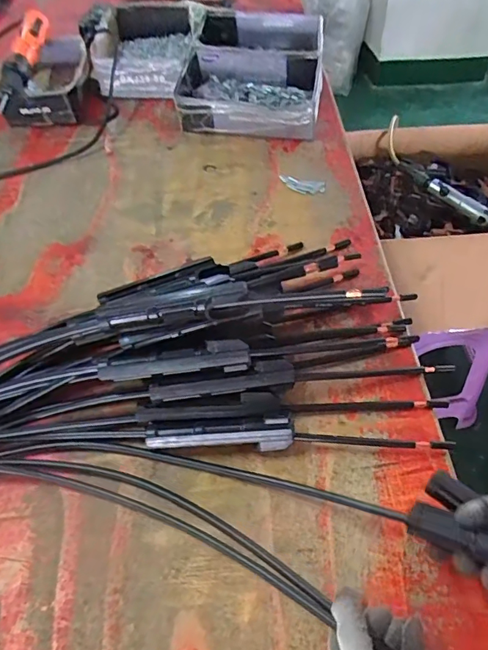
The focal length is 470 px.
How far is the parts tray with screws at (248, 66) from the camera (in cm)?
91.1
